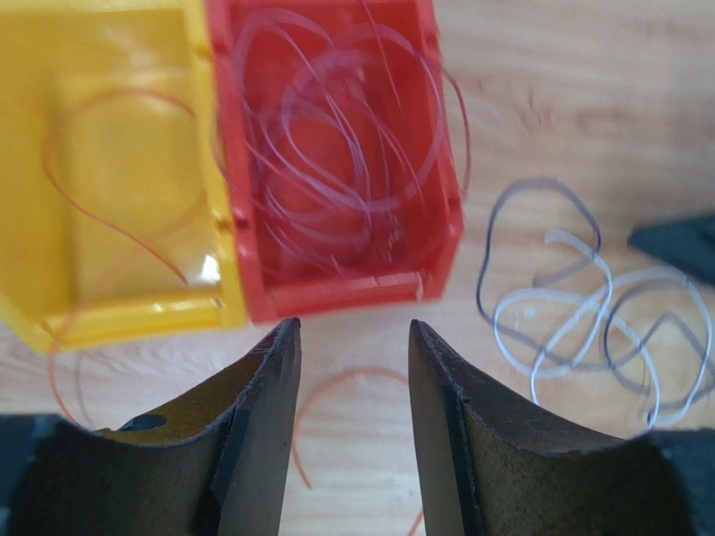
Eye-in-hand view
the spot at (73, 82) depth estimate (millimeters) = 302
the spot at (663, 70) depth estimate (millimeters) = 377
the spot at (284, 418) depth estimate (millimeters) = 110
the spot at (175, 25) depth estimate (millimeters) = 256
the spot at (411, 222) depth estimate (millimeters) = 293
the spot at (186, 164) depth estimate (millimeters) = 314
camera depth of the spot at (667, 114) (millimeters) = 376
